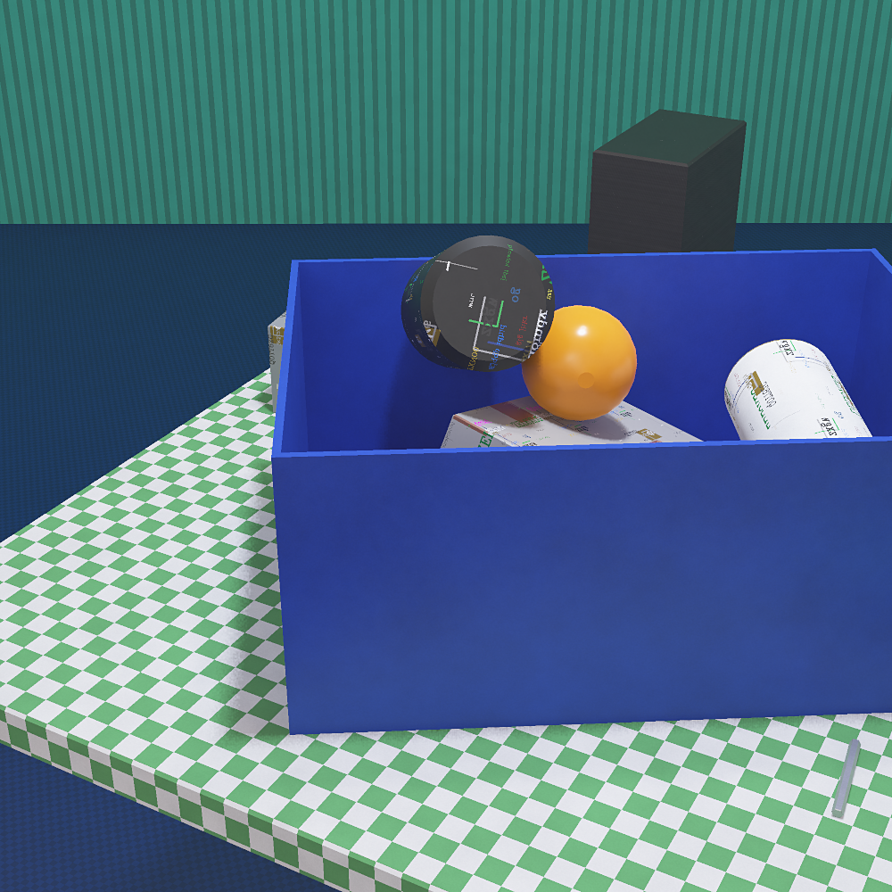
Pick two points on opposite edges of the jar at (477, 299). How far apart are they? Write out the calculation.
Real size ≈ 7.1 cm
Endpoints: (477, 236), (477, 370)
Apparent size = 370 − 236 = 134 px
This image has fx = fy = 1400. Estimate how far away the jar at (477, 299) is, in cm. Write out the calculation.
Distance = focal length × real size ÷ apparent size = 1400 × 7.1 ÷ 134 = 74.2 cm
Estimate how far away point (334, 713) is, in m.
0.745
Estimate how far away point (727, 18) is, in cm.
349.0
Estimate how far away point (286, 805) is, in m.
0.703
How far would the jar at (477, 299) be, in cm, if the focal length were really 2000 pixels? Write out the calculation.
Distance = focal length × real size ÷ apparent size = 2000 × 7.1 ÷ 134 = 106.0 cm
